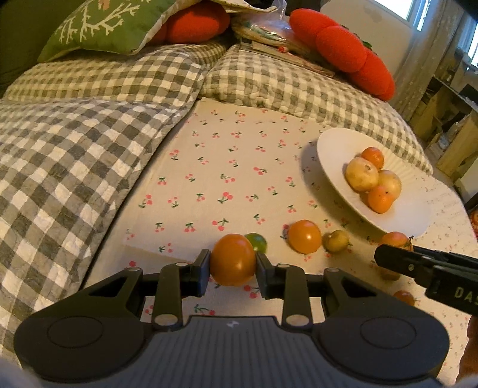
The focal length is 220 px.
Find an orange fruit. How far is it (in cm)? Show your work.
Position in the image: (233, 255)
Edge pixels: (232, 233), (232, 285)
Apparent size = 285 - 233 = 52 px
Physical size ≈ 3.4 cm
Distance = focal length × physical size / apparent size = 220 × 3.4 / 52 = 14.4 cm
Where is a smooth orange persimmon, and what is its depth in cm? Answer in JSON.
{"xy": [379, 198], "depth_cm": 24.3}
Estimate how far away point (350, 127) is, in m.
0.383
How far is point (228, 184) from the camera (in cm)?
26.1
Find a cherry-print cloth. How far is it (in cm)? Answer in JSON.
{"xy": [241, 170], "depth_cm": 27.8}
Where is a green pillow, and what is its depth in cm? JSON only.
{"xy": [127, 30], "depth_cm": 26.2}
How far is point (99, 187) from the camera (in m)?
0.182
